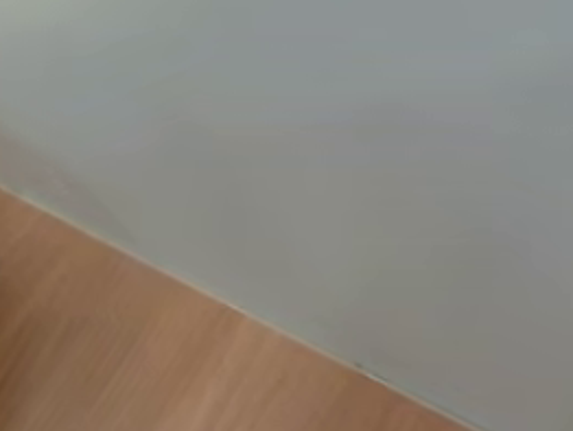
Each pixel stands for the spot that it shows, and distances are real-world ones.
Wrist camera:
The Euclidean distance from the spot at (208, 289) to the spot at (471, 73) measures 23.7 centimetres.
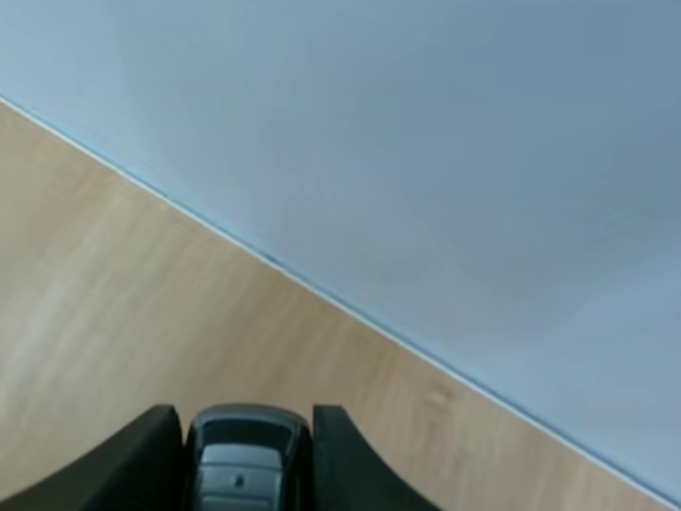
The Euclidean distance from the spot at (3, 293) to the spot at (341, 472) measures 26.4 centimetres.
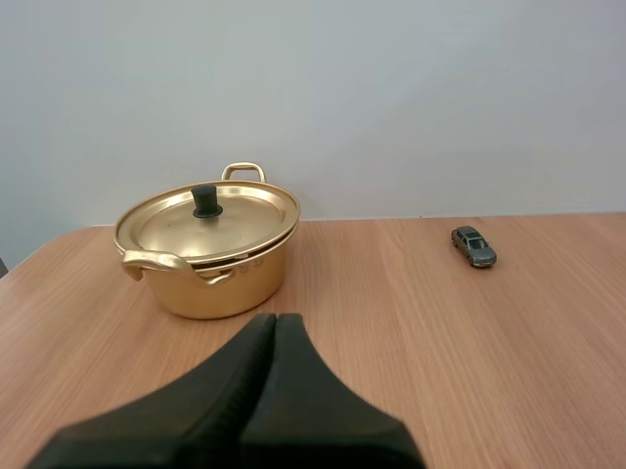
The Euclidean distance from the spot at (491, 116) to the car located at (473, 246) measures 15.8 centimetres.
